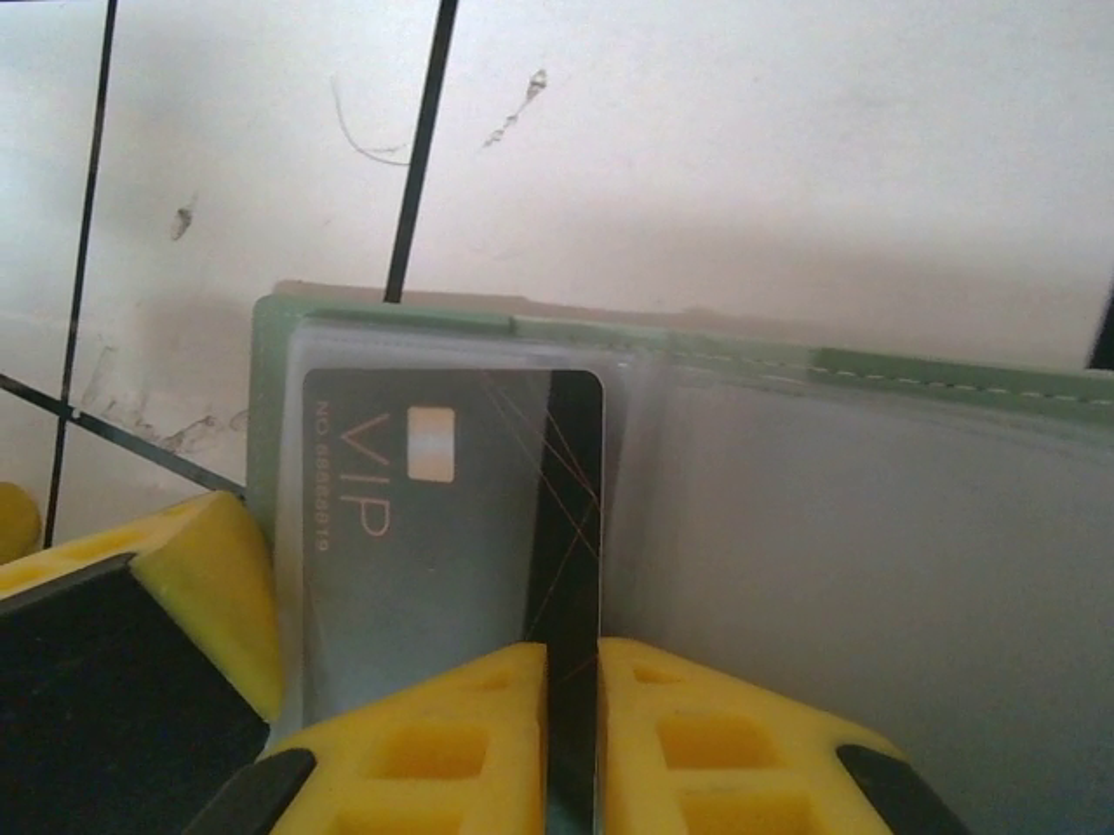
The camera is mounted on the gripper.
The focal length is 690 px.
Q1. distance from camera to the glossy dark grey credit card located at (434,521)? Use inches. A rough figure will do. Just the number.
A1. 4

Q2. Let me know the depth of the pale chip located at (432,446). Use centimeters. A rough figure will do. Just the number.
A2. 10

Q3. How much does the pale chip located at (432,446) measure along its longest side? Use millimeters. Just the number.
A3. 11

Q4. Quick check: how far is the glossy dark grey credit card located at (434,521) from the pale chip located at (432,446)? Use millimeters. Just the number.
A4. 11

